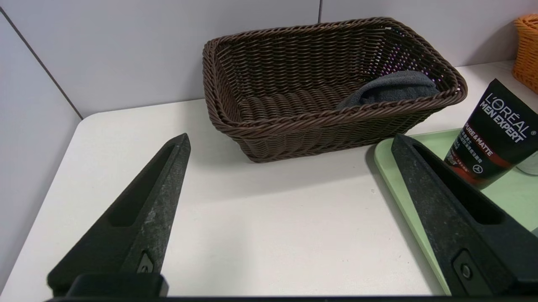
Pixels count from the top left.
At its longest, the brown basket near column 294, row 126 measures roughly 0.298 m.
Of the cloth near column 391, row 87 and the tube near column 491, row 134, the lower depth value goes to the tube.
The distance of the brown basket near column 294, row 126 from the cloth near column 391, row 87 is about 0.145 m.
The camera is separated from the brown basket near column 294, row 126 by 0.272 m.
